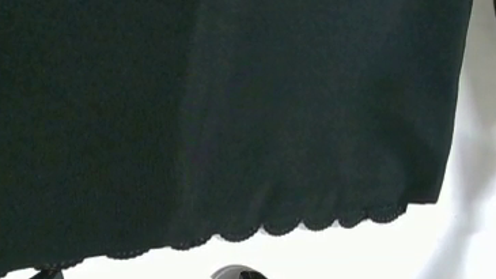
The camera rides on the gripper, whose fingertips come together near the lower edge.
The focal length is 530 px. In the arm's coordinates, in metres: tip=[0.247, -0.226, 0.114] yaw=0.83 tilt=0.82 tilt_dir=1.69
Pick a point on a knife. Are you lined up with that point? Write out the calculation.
Knife: at (224, 275)
Where the gripper would land, going straight down: (27, 195)
Error right in the picture: about 0.118 m
Error up in the picture: about -0.070 m
Picture right, in the arm's axes = (cos(yaw), sin(yaw)) = (cos(0.83), sin(0.83)) = (0.675, 0.738)
Picture up, in the arm's axes = (-sin(yaw), cos(yaw)) = (-0.738, 0.675)
Move = error right * picture right + error up * picture up = 0.118 * (0.675, 0.738) + (-0.070) * (-0.738, 0.675) = (0.131, 0.040) m
Goal = tip + move = (0.247, -0.226) + (0.131, 0.040) = (0.378, -0.186) m
Length of the move = sqrt(0.131^2 + 0.040^2) = 0.137 m
Lined up (within 0.02 m)? 0.137 >= 0.02, so no
